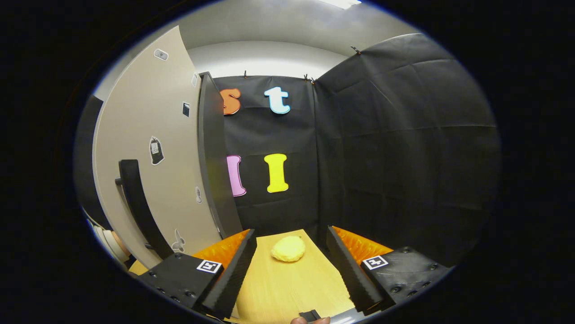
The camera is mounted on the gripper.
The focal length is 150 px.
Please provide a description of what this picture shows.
A wide-angle view from between two dark gripper jaws shows a rounded yellow object on a light wooden surface, with colourful letter shapes on a black backdrop behind it.
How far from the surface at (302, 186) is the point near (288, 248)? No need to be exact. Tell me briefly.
48 cm
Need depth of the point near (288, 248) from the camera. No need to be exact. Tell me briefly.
That's 48 cm.
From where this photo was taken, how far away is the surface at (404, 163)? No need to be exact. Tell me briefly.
It's 40 cm away.
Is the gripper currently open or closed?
Open
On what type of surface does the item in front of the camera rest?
A light wooden surface
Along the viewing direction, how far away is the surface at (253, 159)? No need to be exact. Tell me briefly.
Looks like 81 cm.
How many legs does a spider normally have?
Eight legs
